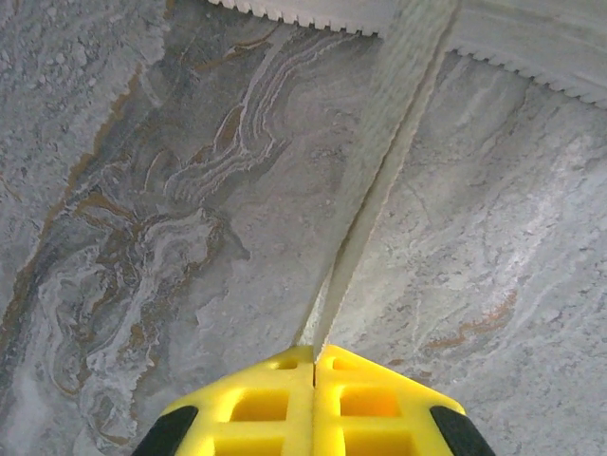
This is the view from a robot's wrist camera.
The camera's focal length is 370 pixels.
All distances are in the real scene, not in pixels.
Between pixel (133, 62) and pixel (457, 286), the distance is 13 centimeters.
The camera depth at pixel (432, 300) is 12 centimeters.
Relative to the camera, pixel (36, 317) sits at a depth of 14 centimeters.
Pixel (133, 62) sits 12 centimeters from the camera.
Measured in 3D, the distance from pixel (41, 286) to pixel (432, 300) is 14 centimeters.
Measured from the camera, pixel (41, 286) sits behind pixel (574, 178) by 2 centimeters.
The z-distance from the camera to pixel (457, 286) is 12 centimeters.
